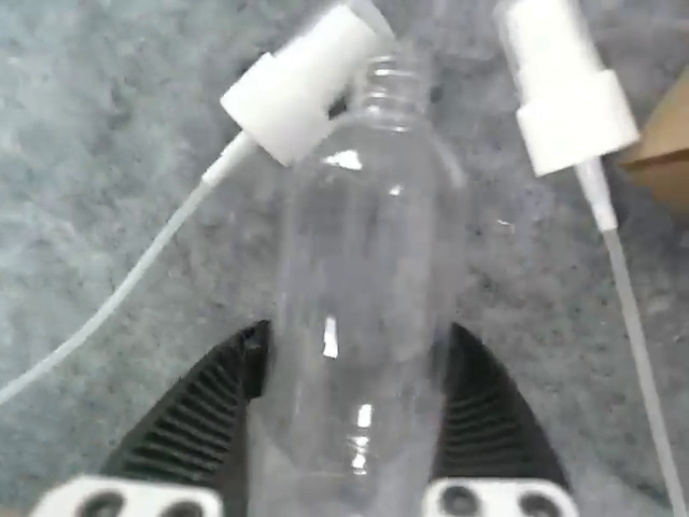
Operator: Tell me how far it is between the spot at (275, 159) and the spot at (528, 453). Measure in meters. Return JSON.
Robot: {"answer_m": 0.095}
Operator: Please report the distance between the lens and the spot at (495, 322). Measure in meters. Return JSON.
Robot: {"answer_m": 0.134}
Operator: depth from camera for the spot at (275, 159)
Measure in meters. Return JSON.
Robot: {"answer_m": 0.135}
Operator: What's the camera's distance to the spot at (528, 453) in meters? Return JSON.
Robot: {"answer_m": 0.087}
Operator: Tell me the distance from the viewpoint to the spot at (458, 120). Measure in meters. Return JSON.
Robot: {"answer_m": 0.130}
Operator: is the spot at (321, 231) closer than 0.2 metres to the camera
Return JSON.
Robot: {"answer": true}
